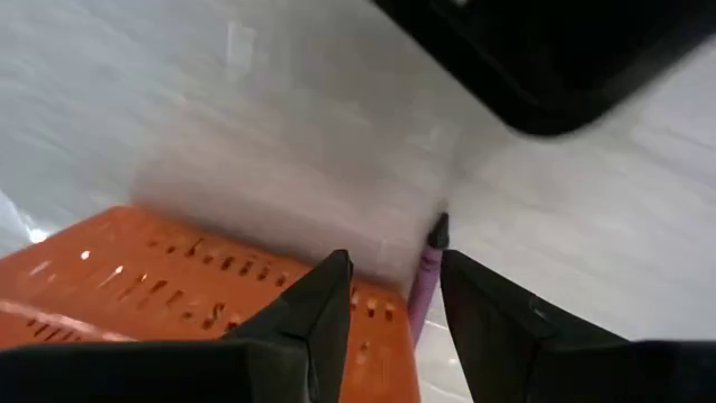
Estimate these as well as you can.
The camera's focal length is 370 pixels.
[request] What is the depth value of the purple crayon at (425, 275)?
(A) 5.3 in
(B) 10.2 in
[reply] (A) 5.3 in
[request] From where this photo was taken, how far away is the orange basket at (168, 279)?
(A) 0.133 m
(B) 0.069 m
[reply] (A) 0.133 m
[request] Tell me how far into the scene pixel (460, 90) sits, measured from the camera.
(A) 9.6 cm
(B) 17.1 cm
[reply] (A) 9.6 cm
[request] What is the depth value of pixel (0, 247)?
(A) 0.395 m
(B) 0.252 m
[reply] (B) 0.252 m
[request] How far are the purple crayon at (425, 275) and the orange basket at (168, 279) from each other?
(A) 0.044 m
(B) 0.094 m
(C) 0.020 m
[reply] (B) 0.094 m
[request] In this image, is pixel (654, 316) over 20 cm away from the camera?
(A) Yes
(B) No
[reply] (B) No
